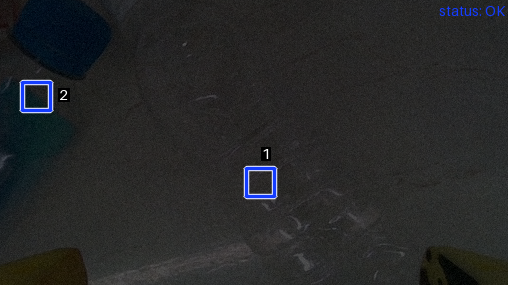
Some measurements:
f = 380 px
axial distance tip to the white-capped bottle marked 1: 8.1 cm
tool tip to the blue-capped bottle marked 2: 13.9 cm
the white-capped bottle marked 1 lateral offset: 0.5 cm to the right
